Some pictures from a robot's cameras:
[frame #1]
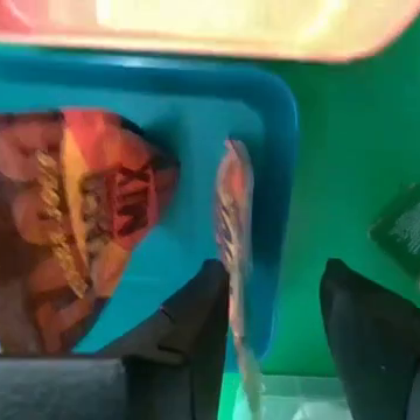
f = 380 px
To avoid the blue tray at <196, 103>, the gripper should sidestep right.
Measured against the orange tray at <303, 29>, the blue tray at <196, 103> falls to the left in the image.
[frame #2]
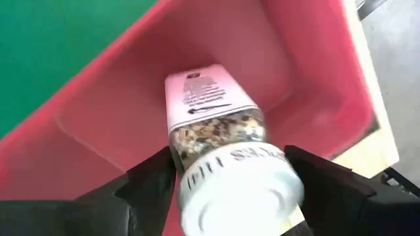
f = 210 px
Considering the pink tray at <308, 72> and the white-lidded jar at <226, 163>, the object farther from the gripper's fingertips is the pink tray.
